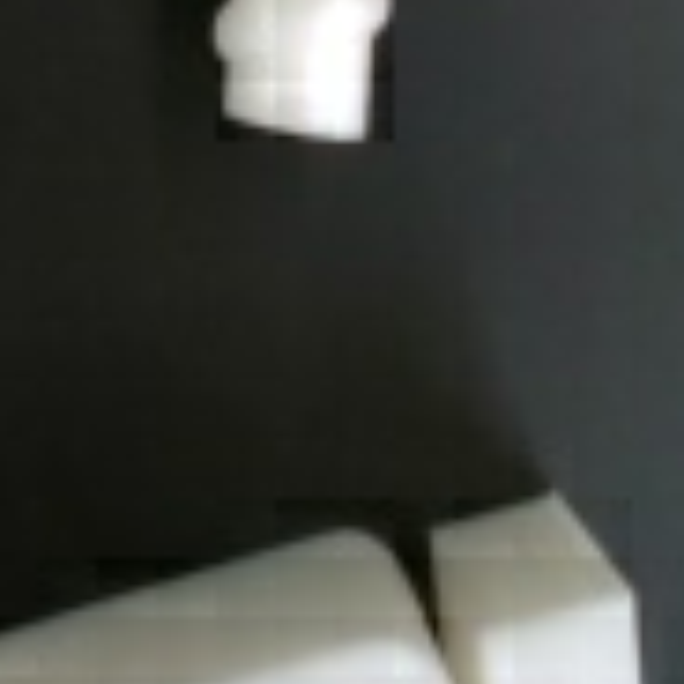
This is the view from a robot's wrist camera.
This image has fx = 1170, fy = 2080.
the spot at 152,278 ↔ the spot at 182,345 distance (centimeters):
0.8
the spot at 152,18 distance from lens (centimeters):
18.0
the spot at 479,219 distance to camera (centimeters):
19.1
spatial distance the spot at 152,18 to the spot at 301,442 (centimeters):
4.5
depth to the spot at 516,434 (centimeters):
19.6
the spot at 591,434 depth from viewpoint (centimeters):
19.7
